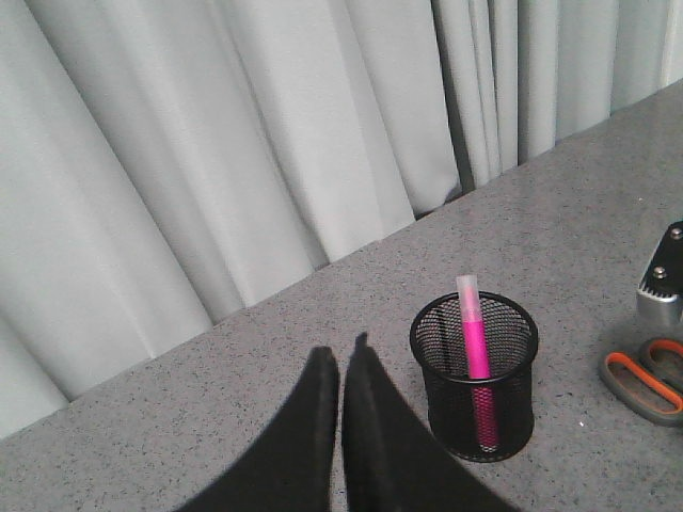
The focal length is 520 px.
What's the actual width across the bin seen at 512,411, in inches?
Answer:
approximately 3.1 inches
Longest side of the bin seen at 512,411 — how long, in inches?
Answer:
approximately 5.4 inches
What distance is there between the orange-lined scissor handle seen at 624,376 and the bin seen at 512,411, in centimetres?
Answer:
approximately 12.3 centimetres
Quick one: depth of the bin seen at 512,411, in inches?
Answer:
approximately 14.6 inches
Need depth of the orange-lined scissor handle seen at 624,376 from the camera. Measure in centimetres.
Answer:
approximately 42.9 centimetres
